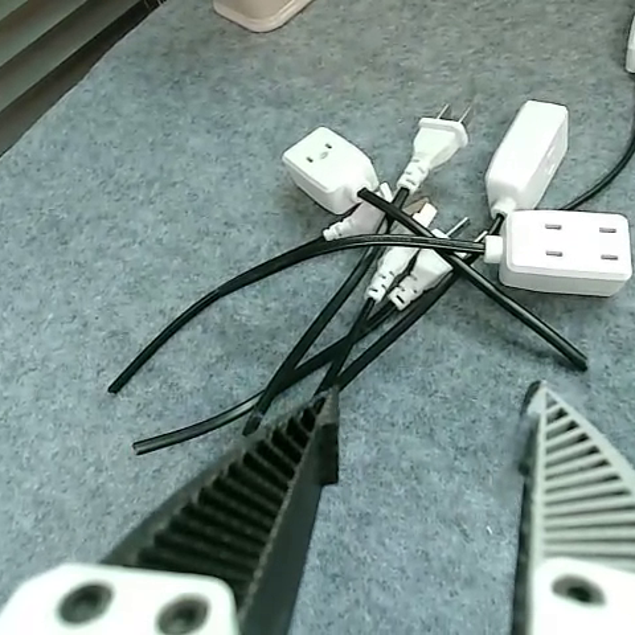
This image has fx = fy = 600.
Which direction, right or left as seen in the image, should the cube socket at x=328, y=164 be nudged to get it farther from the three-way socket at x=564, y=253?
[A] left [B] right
[A]
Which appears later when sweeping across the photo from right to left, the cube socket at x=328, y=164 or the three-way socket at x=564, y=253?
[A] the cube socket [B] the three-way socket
[A]
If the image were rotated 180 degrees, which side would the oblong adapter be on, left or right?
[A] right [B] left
[B]
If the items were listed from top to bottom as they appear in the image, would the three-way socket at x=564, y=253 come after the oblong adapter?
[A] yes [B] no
[A]
